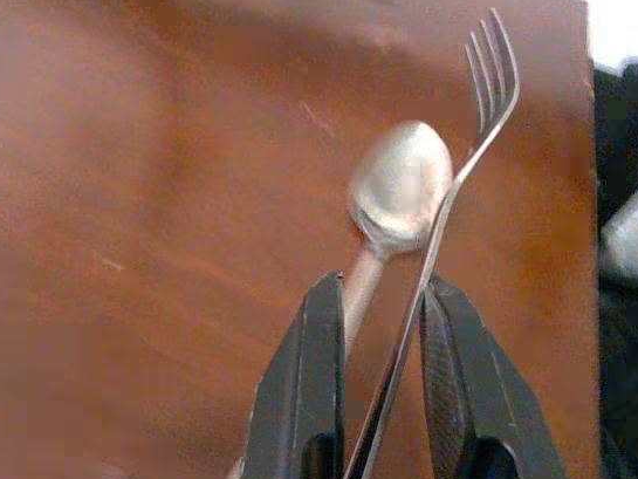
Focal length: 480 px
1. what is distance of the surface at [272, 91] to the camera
Estimated at 253mm.
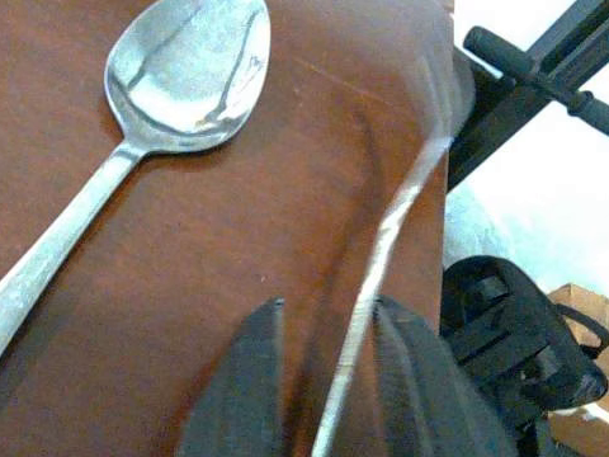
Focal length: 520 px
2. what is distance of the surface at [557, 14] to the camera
Estimated at 646mm.
